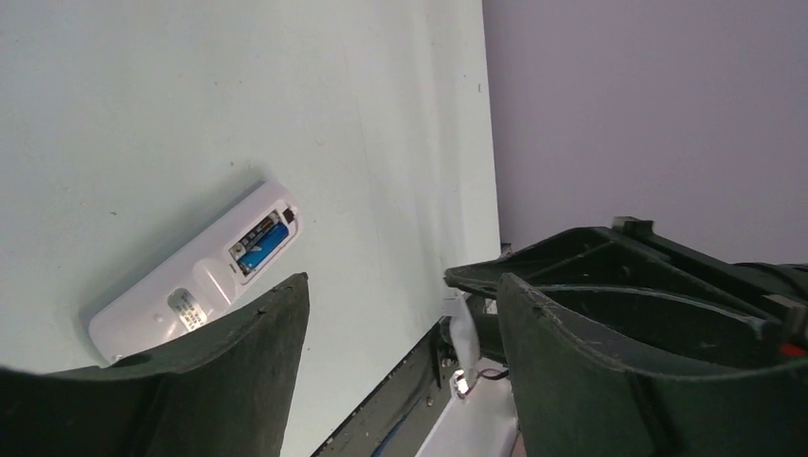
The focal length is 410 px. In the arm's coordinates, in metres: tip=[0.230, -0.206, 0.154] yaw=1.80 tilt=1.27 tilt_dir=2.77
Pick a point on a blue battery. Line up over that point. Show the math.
Blue battery: at (276, 235)
Where the gripper would land: (184, 271)
Gap right in the image ≈ 0.064 m
Gap up in the image ≈ 0.020 m
Image right, in the arm's axes = (cos(yaw), sin(yaw)) = (cos(1.80), sin(1.80)) = (-0.227, 0.974)
Image up, in the arm's axes = (-sin(yaw), cos(yaw)) = (-0.974, -0.227)
Move = gap right × image right + gap up × image up = 0.064 × (-0.227, 0.974) + 0.020 × (-0.974, -0.227) = (-0.034, 0.058) m
Target = tip + move = (0.230, -0.206) + (-0.034, 0.058) = (0.196, -0.148) m
Distance to move = √((-0.034)² + 0.058²) = 0.067 m
Already lined up (within 0.02 m)? 0.067 ≥ 0.02, so no
